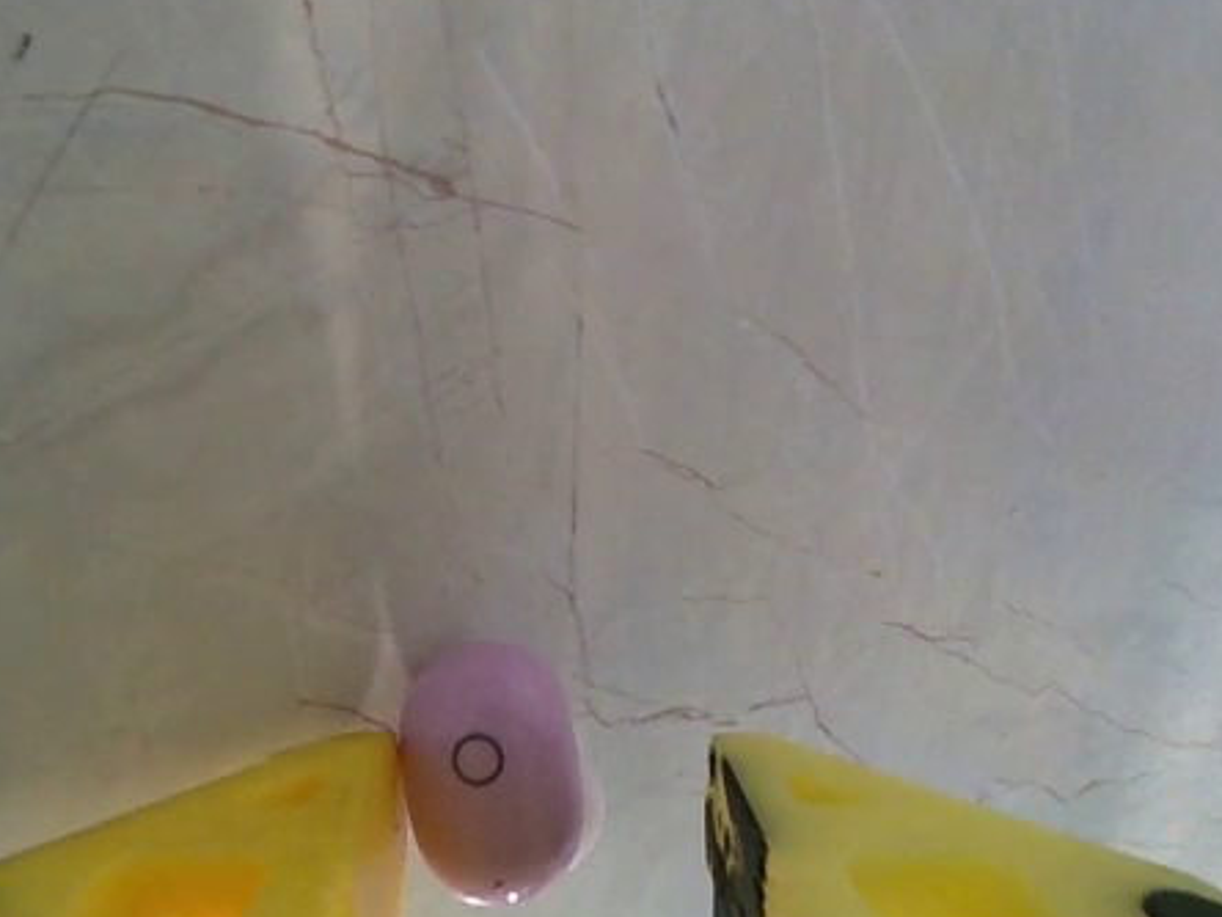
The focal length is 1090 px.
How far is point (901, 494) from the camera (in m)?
0.13
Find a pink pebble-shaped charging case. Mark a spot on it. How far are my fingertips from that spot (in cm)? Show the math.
Where the fingertips would meet: pixel (554, 791), depth ≈ 9.3 cm
Pink pebble-shaped charging case: pixel (485, 736), depth ≈ 9.1 cm
Forward = object depth - fingertip depth = 9.1 - 9.3 = -0.2 cm
Right of the fingertips ≈ -0.6 cm
Down from the fingertips ≈ -0.5 cm
Total distance = √(forward² + right² + down²) = √((-0.2)² + (-0.6)² + (-0.5)²) = 0.8 cm
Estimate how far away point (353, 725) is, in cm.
9.4
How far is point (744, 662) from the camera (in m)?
0.12
